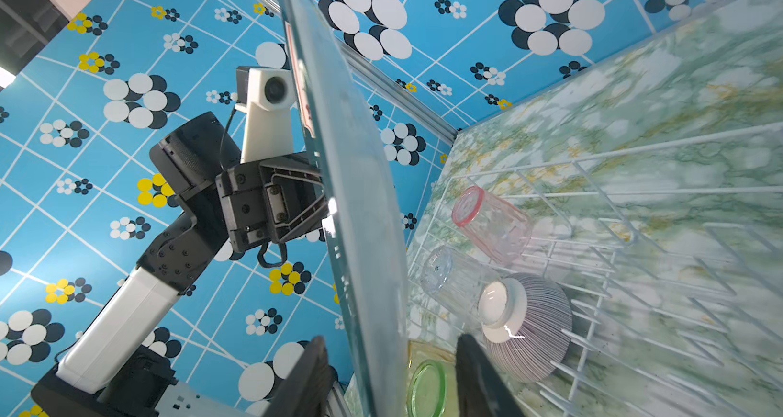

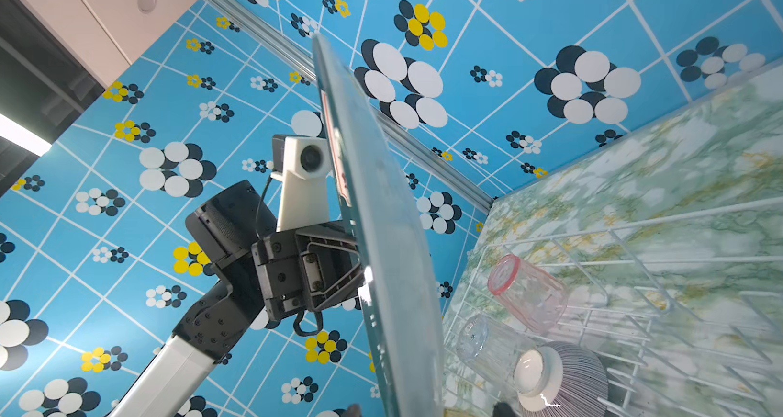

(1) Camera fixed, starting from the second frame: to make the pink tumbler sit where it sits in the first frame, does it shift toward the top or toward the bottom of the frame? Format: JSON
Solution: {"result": "toward the top"}
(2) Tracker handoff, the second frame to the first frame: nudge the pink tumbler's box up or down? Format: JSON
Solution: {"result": "up"}
